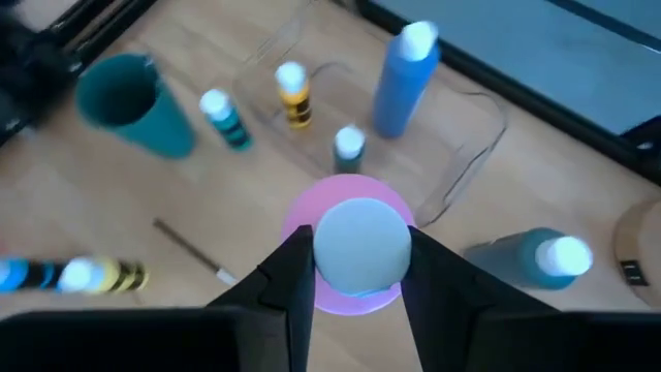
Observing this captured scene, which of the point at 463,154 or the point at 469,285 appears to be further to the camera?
the point at 463,154

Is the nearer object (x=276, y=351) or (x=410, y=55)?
(x=276, y=351)

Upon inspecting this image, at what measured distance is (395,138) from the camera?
44.2cm

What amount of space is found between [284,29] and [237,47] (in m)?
0.074

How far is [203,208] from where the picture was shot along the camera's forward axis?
0.419 metres

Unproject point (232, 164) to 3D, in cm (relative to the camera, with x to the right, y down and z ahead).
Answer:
(-12.4, -2.4, 43.5)

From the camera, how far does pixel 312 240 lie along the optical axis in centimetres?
9.3

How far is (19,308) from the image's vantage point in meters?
0.388

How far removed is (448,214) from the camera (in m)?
0.412

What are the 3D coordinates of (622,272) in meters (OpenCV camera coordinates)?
(0.340, 0.103, 0.386)

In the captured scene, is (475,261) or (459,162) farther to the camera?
(459,162)

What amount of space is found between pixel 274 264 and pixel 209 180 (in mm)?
380

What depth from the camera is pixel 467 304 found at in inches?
2.43

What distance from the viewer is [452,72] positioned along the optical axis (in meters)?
0.468

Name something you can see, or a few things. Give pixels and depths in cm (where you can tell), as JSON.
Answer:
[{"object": "clear shallow plastic tray", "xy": [470, 146]}, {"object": "tall pink plastic paint bottle", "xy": [353, 259], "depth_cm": 8.7}, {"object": "grey bottle", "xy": [537, 261], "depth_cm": 25.8}, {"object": "small yellow-and-black bottle", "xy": [294, 95], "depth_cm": 37.1}]

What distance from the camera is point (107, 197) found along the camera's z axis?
1.392 ft

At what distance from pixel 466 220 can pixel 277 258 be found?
14.81 inches

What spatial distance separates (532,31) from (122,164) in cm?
170.5
